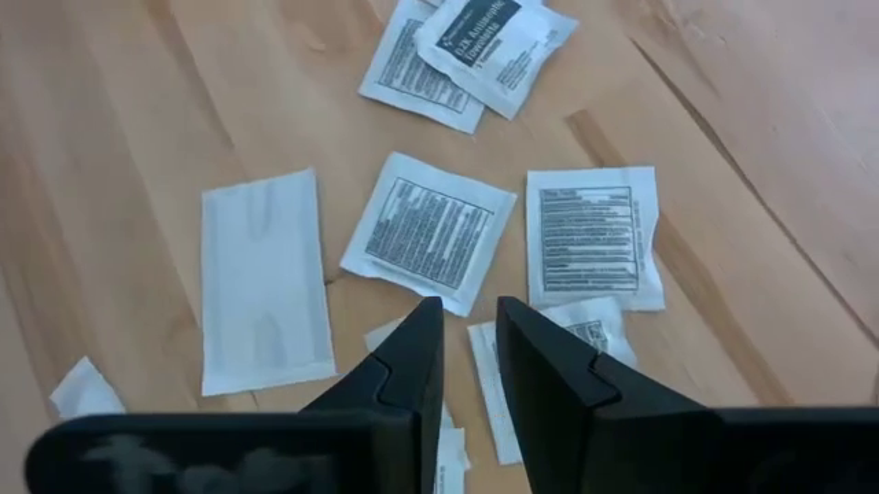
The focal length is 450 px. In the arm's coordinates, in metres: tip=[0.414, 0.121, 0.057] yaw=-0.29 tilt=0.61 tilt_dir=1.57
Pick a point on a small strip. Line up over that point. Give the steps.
Small strip: pixel (484, 378)
Where the gripper would land: (498, 332)
Gap right in the picture ≈ -0.007 m
Gap up in the picture ≈ -0.017 m
Picture right, in the arm's axes = (cos(yaw), sin(yaw)) = (cos(-0.29), sin(-0.29)) = (0.958, -0.286)
Picture up, in the arm's axes = (-sin(yaw), cos(yaw)) = (0.286, 0.958)
Move = gap right × picture right + gap up × picture up = -0.007 × (0.958, -0.286) + (-0.017) × (0.286, 0.958) = (-0.012, -0.014) m
New position = tip + move = (0.414, 0.121) + (-0.012, -0.014) = (0.402, 0.107) m
Length of the move = √((-0.012)² + (-0.014)²) = 0.018 m
Lined up before moving (within 0.02 m)? 0.018 < 0.02, so yes
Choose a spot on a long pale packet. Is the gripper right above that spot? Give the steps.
Long pale packet: pixel (264, 280)
Where the gripper would land: (498, 332)
Gap right in the picture ≈ -0.096 m
Gap up in the picture ≈ 0.021 m
Picture right, in the arm's axes = (cos(yaw), sin(yaw)) = (cos(-0.29), sin(-0.29)) = (0.958, -0.286)
Picture up, in the arm's axes = (-sin(yaw), cos(yaw)) = (0.286, 0.958)
Move = gap right × picture right + gap up × picture up = -0.096 × (0.958, -0.286) + 0.021 × (0.286, 0.958) = (-0.086, 0.048) m
New position = tip + move = (0.414, 0.121) + (-0.086, 0.048) = (0.328, 0.169) m
Length of the move = √((-0.086)² + 0.048²) = 0.098 m
Lined up (within 0.02 m)? 0.098 ≥ 0.02, so no
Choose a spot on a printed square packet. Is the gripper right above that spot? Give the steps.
Printed square packet: pixel (437, 233)
Where the gripper would land: (498, 332)
Gap right in the picture ≈ -0.023 m
Gap up in the picture ≈ 0.039 m
Picture right, in the arm's axes = (cos(yaw), sin(yaw)) = (cos(-0.29), sin(-0.29)) = (0.958, -0.286)
Picture up, in the arm's axes = (-sin(yaw), cos(yaw)) = (0.286, 0.958)
Move = gap right × picture right + gap up × picture up = -0.023 × (0.958, -0.286) + 0.039 × (0.286, 0.958) = (-0.011, 0.044) m
New position = tip + move = (0.414, 0.121) + (-0.011, 0.044) = (0.403, 0.165) m
Length of the move = √((-0.011)² + 0.044²) = 0.045 m
Lined up (within 0.02 m)? 0.045 ≥ 0.02, so no
